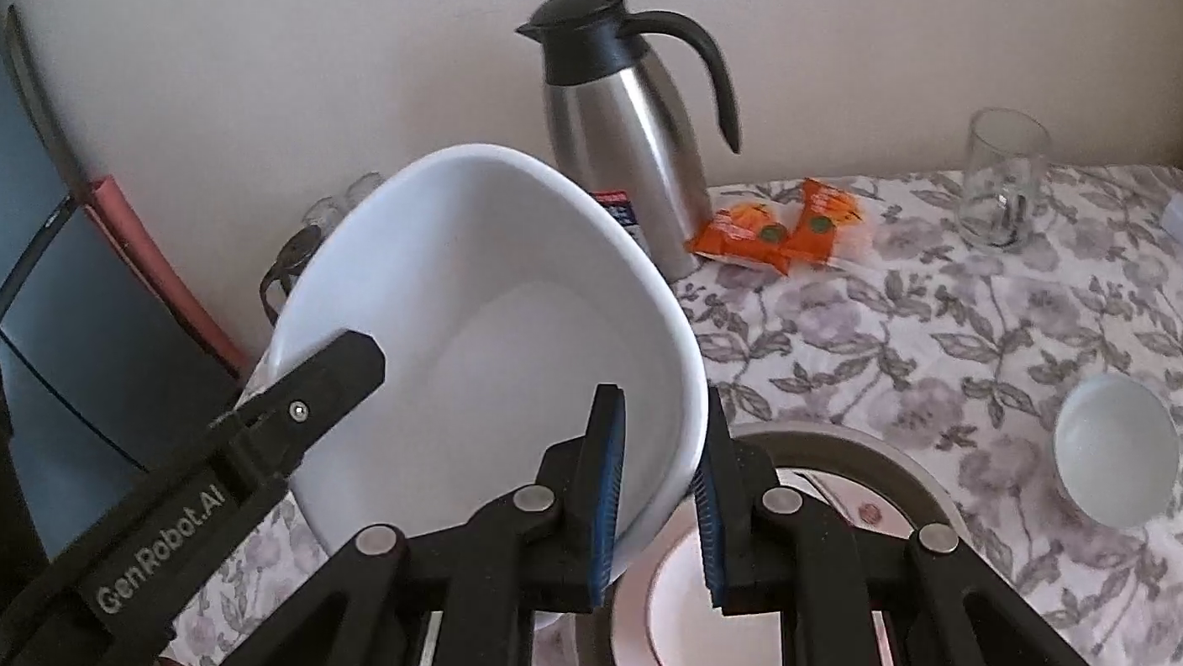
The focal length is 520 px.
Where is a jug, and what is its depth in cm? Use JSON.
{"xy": [619, 124], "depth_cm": 39.8}
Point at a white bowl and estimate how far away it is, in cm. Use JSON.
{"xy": [502, 295], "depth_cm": 14.9}
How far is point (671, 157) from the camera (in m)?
0.427
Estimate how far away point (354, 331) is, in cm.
13.3
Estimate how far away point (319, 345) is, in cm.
12.5
